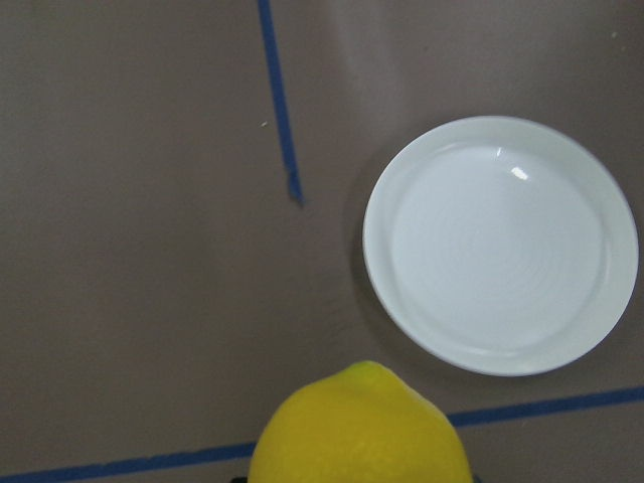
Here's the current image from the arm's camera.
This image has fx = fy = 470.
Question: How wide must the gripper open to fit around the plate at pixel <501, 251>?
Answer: It's about 0.19 meters across.

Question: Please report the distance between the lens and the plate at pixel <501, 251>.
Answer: It's roughly 0.34 meters from the lens.

